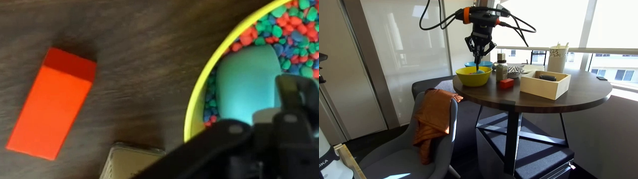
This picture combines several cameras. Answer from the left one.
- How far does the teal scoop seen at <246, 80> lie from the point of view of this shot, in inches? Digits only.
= 9.0
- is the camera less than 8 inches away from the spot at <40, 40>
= no
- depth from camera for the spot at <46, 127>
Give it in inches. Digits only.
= 10.1
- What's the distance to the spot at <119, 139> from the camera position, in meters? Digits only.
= 0.309
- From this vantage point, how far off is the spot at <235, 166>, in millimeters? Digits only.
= 117
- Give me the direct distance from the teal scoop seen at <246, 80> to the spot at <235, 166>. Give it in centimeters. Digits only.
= 11.9
